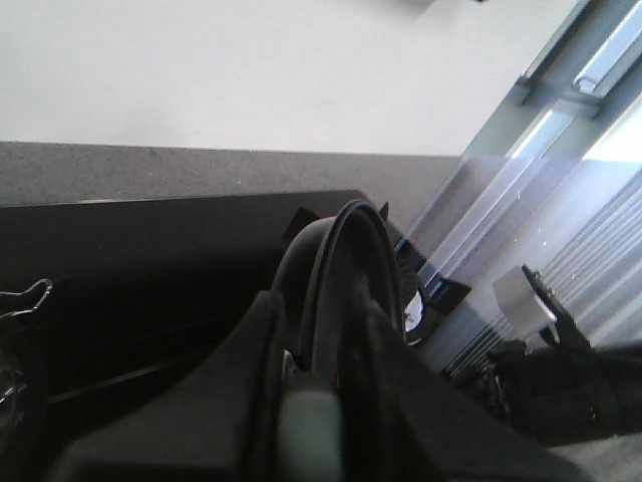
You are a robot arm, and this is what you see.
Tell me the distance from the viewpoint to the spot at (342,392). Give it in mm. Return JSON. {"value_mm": 100}
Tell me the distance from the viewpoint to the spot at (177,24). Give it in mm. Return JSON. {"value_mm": 508}
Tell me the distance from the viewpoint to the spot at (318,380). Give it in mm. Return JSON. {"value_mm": 100}
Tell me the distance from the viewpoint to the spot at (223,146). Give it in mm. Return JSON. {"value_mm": 678}
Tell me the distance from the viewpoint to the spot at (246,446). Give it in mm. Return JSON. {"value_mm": 62}
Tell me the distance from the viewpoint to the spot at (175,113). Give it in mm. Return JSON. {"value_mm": 592}
